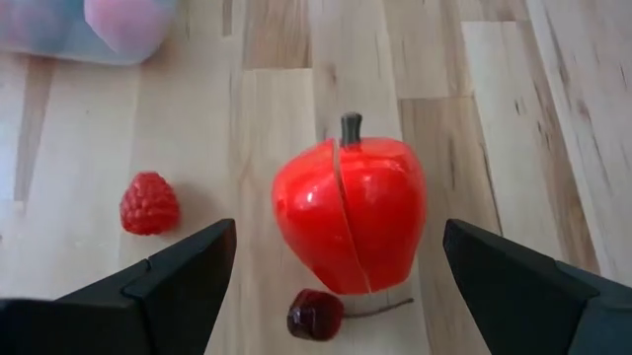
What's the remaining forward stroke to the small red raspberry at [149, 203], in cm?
2.2 cm.
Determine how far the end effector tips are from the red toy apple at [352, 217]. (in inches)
That's about 0.4 in.
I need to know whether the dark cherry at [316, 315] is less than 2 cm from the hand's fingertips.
no
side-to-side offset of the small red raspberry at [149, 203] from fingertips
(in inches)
3.1 in to the left to line up with the small red raspberry at [149, 203].
